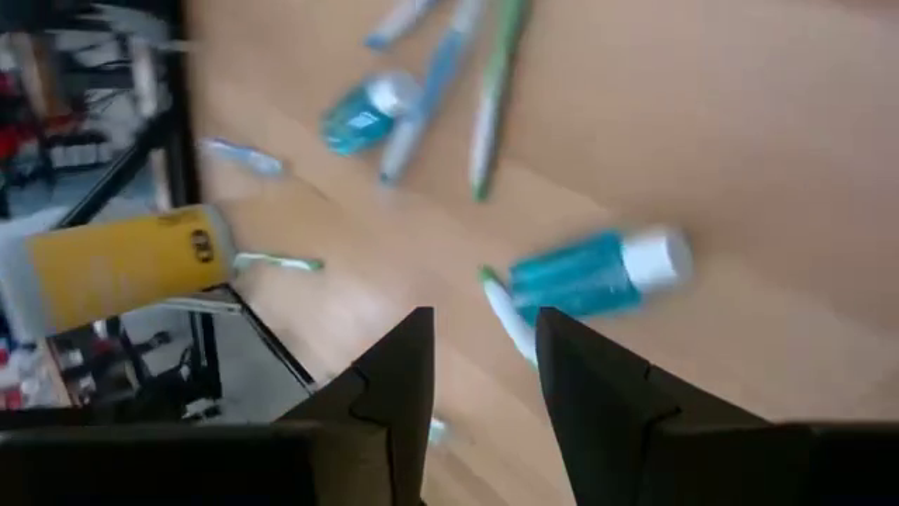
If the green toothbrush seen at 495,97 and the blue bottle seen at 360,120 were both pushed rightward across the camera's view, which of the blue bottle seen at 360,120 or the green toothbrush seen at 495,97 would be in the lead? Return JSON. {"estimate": "the green toothbrush"}
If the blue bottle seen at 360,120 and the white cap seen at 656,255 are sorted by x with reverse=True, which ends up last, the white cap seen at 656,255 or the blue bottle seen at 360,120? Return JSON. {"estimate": "the blue bottle"}
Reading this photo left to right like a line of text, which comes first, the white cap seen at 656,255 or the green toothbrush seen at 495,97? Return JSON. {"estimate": "the green toothbrush"}
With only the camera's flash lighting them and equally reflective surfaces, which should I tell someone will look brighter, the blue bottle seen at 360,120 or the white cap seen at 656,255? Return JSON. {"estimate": "the white cap"}
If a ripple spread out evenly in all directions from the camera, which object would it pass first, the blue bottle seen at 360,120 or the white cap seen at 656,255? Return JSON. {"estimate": "the white cap"}
